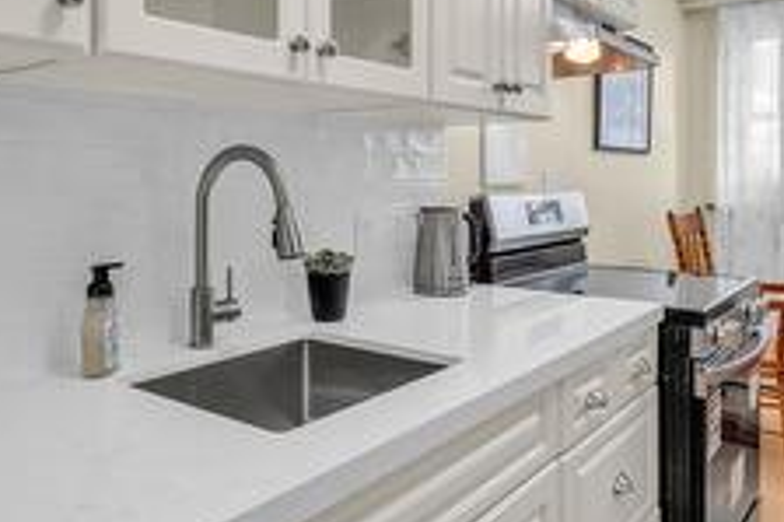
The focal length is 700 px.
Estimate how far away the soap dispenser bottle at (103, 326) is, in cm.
111.3
